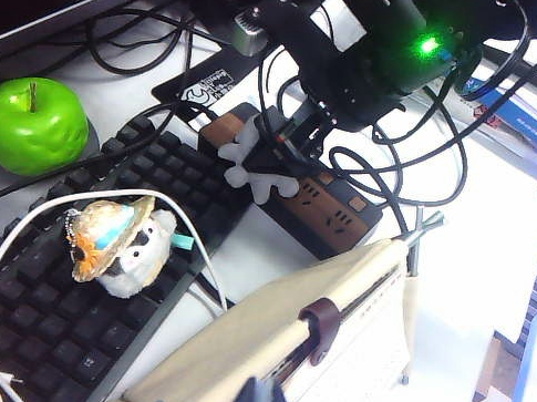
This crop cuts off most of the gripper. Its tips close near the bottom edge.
In this wrist-cam shot, is the black keyboard at [48, 306] right of the fingers? Yes or no?
No
Report the distance the black keyboard at [48, 306] lies ahead of the fingertips along the gripper's heading. Give it in cm. Roughly is fine. Write numbers in words.
Twenty centimetres
